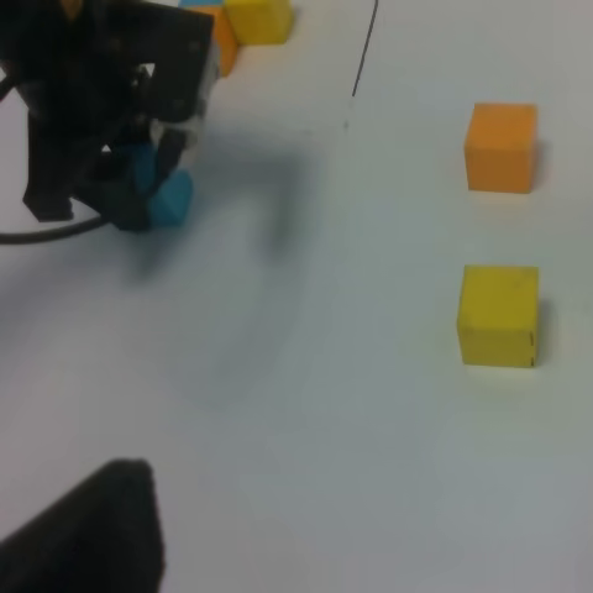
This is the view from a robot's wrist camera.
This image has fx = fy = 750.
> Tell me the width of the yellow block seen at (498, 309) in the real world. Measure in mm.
39mm.
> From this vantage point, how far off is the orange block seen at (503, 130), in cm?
46.0cm.
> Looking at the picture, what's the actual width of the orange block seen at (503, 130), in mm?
42mm.
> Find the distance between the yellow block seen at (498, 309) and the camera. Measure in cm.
38.1cm.
